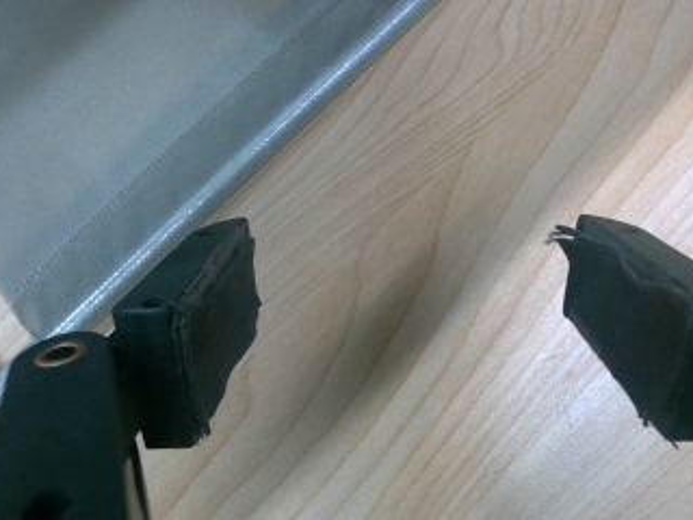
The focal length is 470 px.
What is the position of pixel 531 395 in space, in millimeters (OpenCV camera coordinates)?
(61, 44, 150)

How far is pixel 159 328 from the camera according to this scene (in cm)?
7.3

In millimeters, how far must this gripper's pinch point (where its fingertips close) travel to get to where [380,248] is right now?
57

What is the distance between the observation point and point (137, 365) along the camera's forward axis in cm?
7.6

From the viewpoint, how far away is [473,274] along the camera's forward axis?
0.158m

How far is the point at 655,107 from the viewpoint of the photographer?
0.159 meters

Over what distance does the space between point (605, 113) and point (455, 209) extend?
6.4cm

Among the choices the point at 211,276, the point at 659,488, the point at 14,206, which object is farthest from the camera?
the point at 14,206

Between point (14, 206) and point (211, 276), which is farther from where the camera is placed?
point (14, 206)

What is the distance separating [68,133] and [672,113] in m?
0.221

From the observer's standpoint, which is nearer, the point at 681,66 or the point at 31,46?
the point at 681,66

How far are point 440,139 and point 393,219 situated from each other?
0.034 m

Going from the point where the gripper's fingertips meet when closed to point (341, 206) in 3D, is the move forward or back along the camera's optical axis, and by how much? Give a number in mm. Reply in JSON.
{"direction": "forward", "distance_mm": 61}

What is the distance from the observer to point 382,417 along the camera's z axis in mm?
155

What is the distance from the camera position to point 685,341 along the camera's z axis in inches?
2.69

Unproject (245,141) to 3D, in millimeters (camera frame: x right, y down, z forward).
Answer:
(-36, -43, 173)

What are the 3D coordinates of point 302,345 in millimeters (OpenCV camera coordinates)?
(-15, 29, 162)

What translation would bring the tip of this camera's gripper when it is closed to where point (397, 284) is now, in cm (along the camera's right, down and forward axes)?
(0.5, 1.3, 5.4)

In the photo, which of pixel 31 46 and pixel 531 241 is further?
pixel 31 46

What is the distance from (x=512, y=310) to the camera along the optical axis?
0.155m

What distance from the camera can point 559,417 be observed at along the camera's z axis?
0.485 ft

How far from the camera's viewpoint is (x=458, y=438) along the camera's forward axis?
15.1cm

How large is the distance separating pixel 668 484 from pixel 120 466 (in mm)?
161

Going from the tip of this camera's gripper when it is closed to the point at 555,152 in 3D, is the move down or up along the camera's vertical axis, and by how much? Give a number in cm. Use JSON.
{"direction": "up", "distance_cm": 3.3}

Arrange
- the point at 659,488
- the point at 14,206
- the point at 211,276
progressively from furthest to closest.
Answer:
the point at 14,206 → the point at 659,488 → the point at 211,276

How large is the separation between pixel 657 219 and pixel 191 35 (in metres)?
0.183

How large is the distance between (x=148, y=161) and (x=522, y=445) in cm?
16.3
